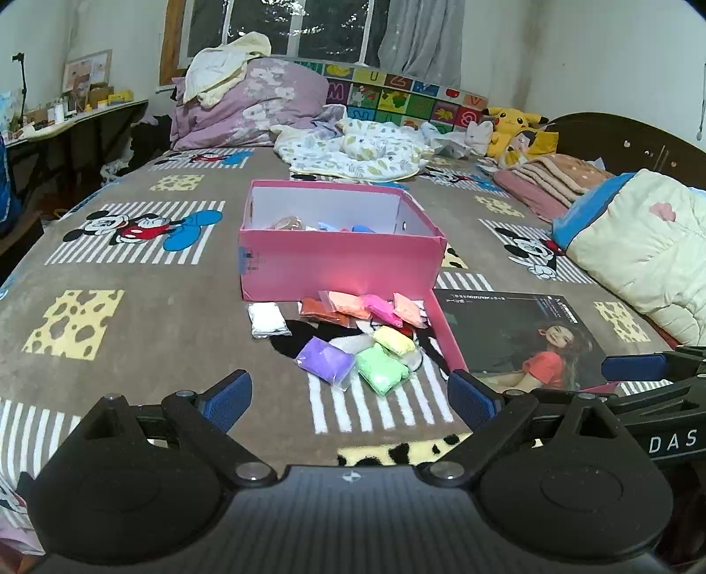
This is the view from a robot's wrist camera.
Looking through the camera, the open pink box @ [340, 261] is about 431 millimeters away.
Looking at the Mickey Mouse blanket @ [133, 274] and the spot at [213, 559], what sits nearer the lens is the spot at [213, 559].
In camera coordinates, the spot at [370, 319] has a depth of 447 millimeters.
